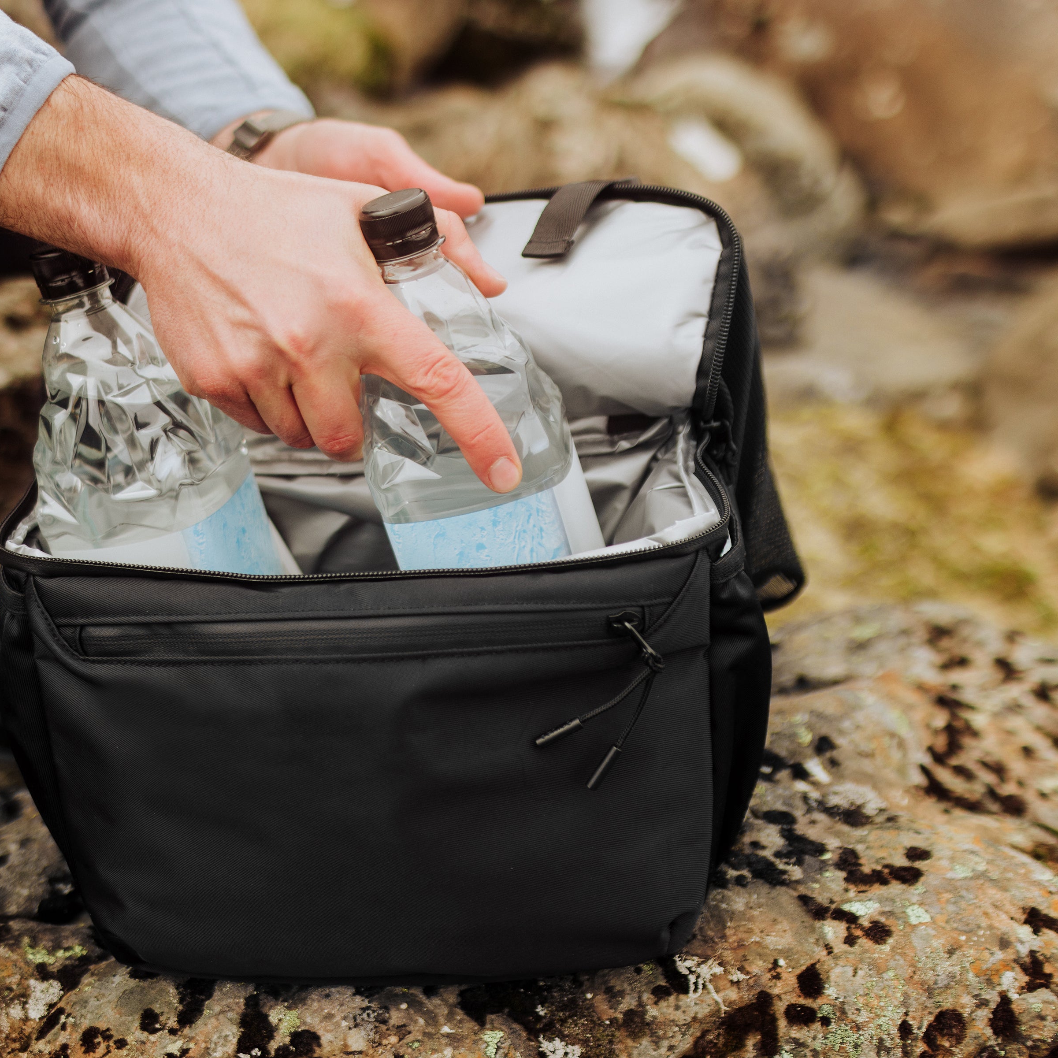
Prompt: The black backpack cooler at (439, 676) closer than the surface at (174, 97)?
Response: Yes.

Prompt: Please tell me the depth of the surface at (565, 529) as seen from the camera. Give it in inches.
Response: 17.4 inches.

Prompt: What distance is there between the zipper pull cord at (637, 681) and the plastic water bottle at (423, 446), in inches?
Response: 5.9 inches.

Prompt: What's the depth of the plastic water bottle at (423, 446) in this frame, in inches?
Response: 18.6 inches.

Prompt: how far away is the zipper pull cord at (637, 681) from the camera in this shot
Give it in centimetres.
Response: 38.3 centimetres.

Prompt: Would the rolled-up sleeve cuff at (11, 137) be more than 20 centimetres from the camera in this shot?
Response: Yes.

